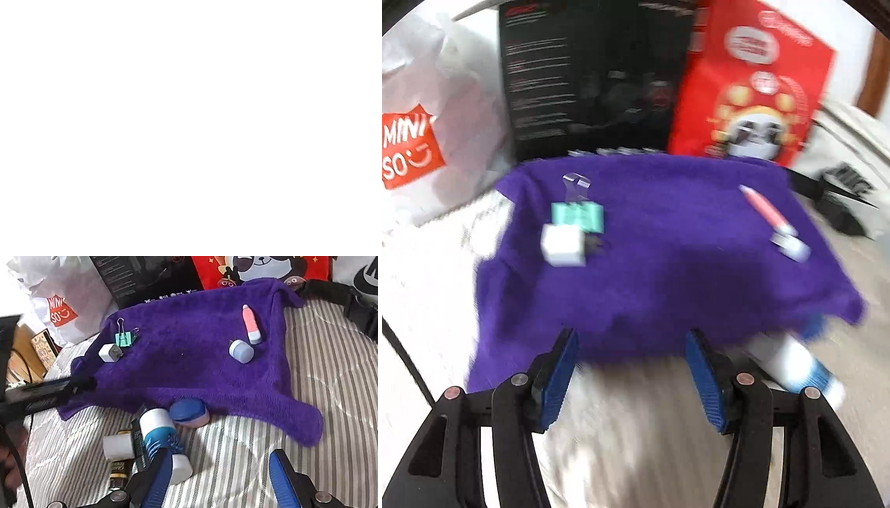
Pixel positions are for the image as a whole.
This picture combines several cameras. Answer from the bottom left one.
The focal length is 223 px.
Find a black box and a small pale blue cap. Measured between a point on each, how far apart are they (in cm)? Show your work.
Black box: at (140, 256), depth ≈ 33.7 cm
Small pale blue cap: at (241, 351), depth ≈ 25.7 cm
Difference across the image ≈ 27.2 cm
Depth difference = 33.7 - 25.7 = 8.0 cm
Distance = √(difference across the image² + depth difference²) = √(27.2² + 8.0²) = 28.4 cm
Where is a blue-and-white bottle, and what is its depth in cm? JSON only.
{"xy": [164, 441], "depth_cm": 20.3}
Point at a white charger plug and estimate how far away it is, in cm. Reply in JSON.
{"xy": [108, 353], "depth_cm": 33.7}
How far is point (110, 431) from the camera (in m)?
0.275
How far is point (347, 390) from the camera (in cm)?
21.4
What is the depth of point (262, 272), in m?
0.319
